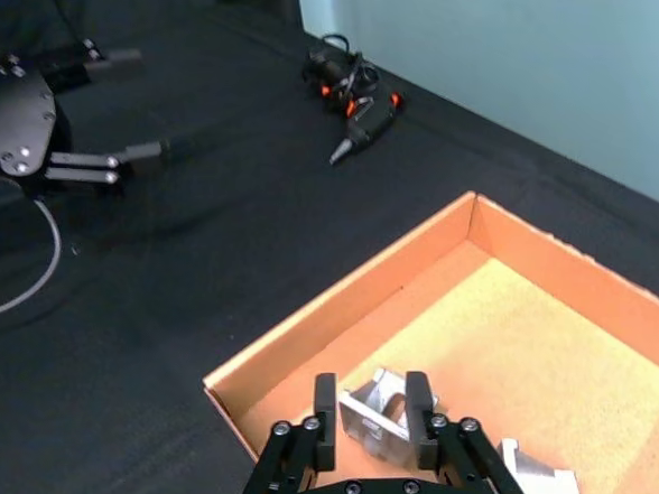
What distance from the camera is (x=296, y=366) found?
0.820 ft

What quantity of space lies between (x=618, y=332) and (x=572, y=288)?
3.4 cm

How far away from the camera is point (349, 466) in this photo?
216 millimetres

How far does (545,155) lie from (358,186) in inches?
6.48

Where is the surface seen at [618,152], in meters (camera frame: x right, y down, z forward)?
(0.406, -0.133, 0.607)

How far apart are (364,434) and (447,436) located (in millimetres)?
82

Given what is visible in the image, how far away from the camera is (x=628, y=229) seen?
31.1 cm

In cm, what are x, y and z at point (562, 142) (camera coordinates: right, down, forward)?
(36.0, -16.2, 67.1)

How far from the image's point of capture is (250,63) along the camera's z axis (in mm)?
526

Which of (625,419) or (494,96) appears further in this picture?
(494,96)

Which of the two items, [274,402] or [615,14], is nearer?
[274,402]

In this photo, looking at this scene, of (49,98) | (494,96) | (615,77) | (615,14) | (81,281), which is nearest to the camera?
(49,98)

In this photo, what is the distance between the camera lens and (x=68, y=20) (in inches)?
26.80

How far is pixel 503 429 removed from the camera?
223 mm

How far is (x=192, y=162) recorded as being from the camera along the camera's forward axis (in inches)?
15.55

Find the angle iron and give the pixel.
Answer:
(373, 412)

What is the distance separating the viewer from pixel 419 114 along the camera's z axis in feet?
1.403

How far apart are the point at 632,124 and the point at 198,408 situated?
2.065 feet
